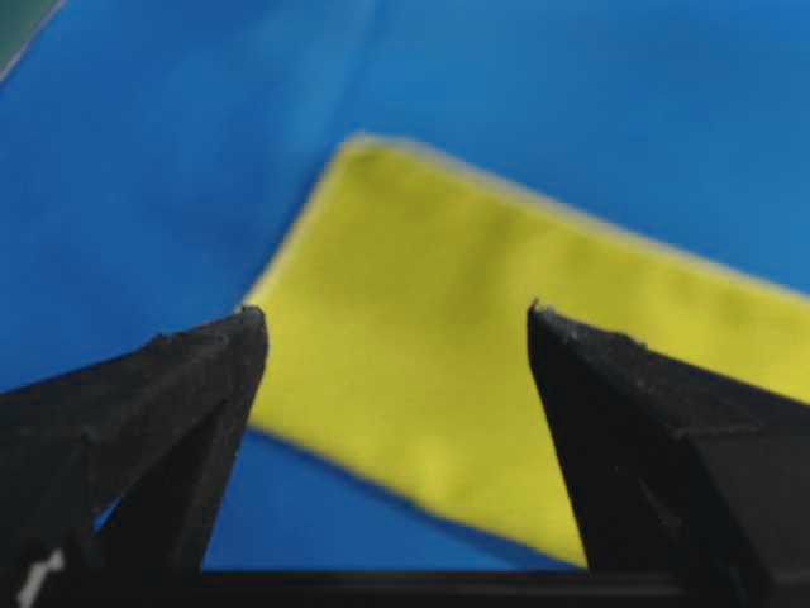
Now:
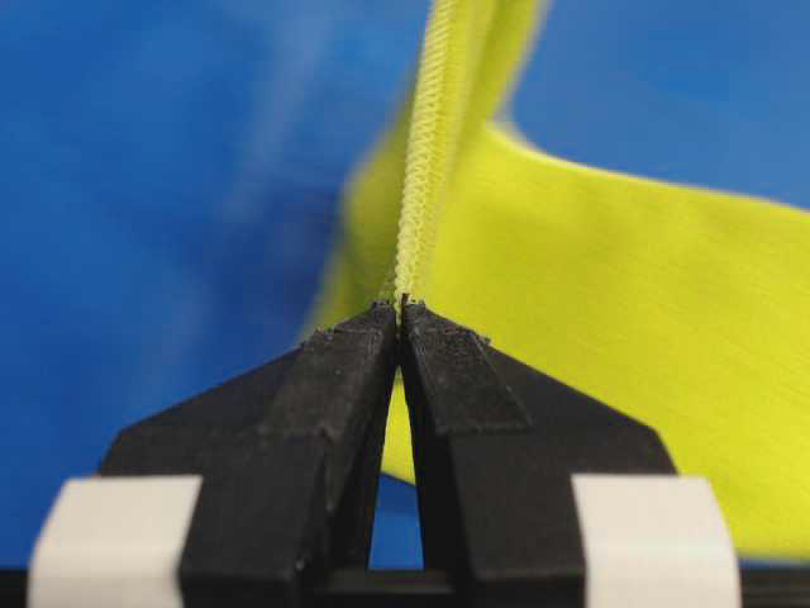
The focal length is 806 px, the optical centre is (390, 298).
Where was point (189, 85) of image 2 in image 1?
[223, 140]
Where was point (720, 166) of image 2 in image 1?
[679, 235]
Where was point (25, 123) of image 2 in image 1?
[78, 164]
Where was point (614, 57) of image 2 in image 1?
[591, 139]
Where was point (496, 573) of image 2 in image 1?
on the gripper
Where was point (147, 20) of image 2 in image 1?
[189, 84]
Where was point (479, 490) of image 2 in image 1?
on the gripper
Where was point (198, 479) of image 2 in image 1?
on the gripper
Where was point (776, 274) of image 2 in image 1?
[723, 326]
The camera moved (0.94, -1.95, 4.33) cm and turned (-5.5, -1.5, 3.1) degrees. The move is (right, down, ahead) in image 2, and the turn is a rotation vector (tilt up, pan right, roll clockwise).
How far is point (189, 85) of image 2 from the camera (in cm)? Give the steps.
Match in image 1: (223, 140)
Lens distortion: small
With the camera's turn undone = (223, 140) rotated by (5.5, 1.5, -3.1) degrees = (231, 68)
Disparity in x = 231 - 189 = 42 px
Pixels from centre = 231 - 390 = -159 px
Depth = (focal length * move right - pixels from centre * move ahead) / disparity = (806 * 0.94 - (-159) * 4.33) / 42 = (757.64 - (-688.47)) / 42 = 1446.11 / 42 = 34.4 cm
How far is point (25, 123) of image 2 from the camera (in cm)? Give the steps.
Match in image 1: (78, 164)
Lens distortion: small
With the camera's turn undone = (78, 164) rotated by (5.5, 1.5, -3.1) degrees = (87, 102)
Disparity in x = 87 - 25 = 62 px
Pixels from centre = 87 - 390 = -303 px
Depth = (focal length * move right - pixels from centre * move ahead) / disparity = (806 * 0.94 - (-303) * 4.33) / 62 = (757.64 - (-1311.99)) / 62 = 2069.63 / 62 = 33.4 cm
